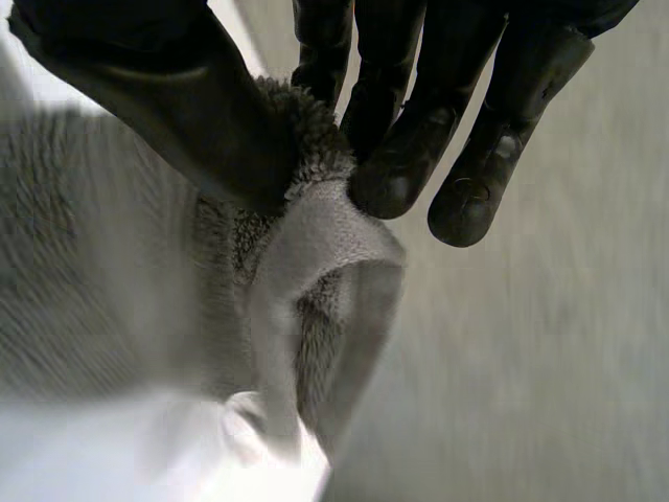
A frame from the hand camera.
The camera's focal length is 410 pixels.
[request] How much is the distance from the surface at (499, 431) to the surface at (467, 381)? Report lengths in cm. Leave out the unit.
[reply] 10.3
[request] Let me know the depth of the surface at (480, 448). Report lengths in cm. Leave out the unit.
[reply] 68.7
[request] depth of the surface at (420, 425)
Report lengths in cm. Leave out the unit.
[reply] 70.9
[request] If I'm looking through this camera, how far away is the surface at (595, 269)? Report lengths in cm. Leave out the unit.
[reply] 54.7
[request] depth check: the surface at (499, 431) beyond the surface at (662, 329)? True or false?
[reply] true
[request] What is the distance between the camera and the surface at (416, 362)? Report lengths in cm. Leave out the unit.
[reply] 67.5
